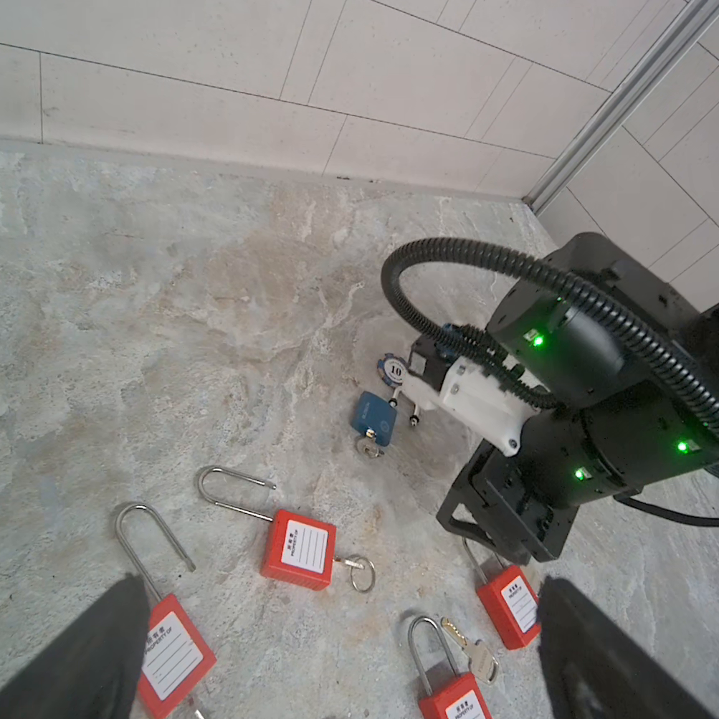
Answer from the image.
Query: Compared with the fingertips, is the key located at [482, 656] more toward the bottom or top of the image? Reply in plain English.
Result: The key located at [482, 656] is nearer the bottom of the image than the fingertips.
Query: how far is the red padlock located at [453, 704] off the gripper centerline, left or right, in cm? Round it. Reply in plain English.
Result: Roughly 8 cm to the right for the red padlock located at [453, 704].
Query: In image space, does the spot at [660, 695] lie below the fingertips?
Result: Yes.
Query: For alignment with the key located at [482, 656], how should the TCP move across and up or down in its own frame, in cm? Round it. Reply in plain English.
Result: The sideways and vertical offset from the gripper's axis to the key located at [482, 656] is 11 cm to the right and 28 cm down.
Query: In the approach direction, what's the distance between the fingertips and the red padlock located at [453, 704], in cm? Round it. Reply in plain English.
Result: 12 cm or so.
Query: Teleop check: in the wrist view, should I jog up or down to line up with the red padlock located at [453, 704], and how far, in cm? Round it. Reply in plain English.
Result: The red padlock located at [453, 704] is 26 cm down.
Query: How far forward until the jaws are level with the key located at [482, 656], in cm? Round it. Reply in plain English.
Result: Roughly 16 cm.
